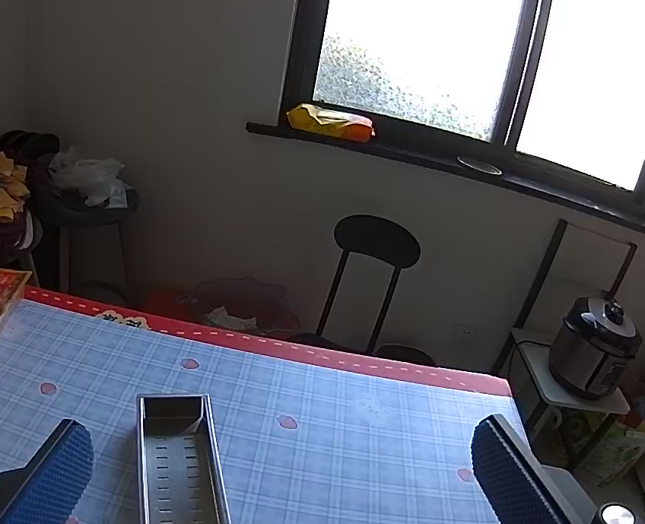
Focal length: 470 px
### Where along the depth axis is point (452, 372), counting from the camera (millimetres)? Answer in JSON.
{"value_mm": 807}

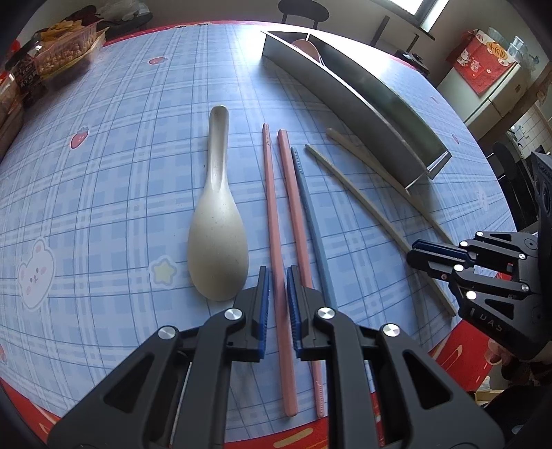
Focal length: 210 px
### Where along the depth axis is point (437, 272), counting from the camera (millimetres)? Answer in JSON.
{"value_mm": 125}

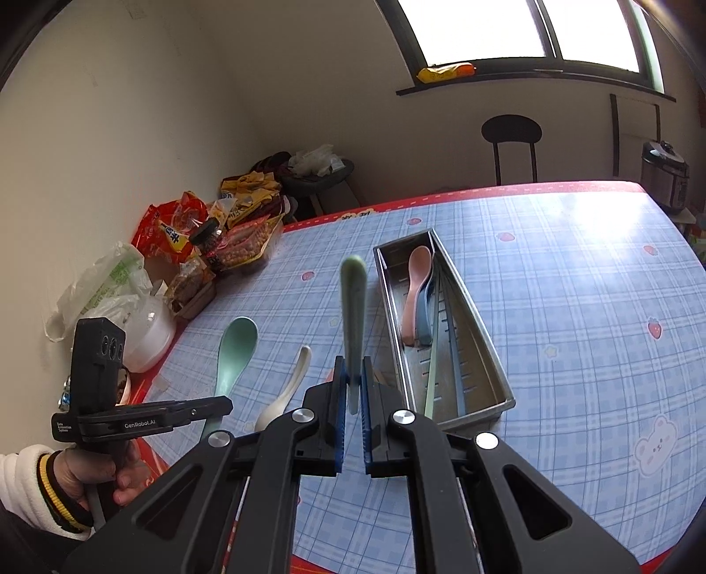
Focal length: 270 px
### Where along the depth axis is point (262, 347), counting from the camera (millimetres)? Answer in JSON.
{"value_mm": 411}

